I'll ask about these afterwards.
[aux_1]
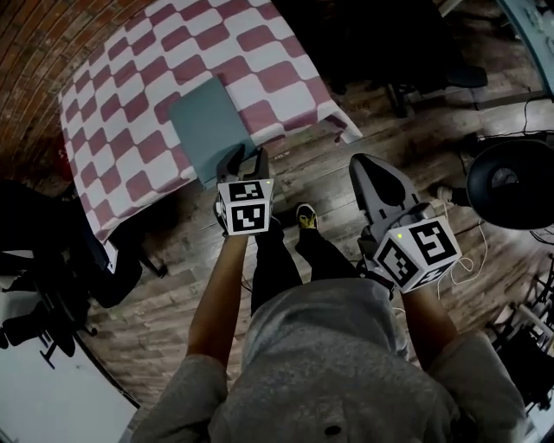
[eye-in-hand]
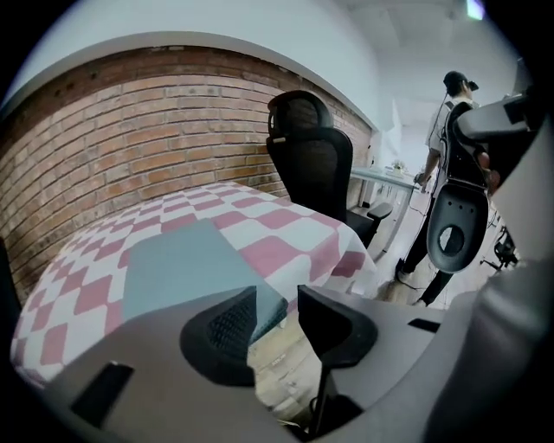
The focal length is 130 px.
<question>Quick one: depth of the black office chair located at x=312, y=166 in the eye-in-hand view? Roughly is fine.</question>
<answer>about 18 inches</answer>
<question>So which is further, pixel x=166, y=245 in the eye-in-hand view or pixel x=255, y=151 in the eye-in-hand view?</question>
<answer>pixel x=255, y=151 in the eye-in-hand view</answer>
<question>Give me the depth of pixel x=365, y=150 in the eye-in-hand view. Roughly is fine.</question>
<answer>about 69 inches</answer>
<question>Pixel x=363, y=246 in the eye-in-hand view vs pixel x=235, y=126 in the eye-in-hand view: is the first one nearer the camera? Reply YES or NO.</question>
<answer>YES</answer>
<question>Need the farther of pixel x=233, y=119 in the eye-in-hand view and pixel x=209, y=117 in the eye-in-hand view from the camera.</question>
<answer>pixel x=233, y=119 in the eye-in-hand view</answer>
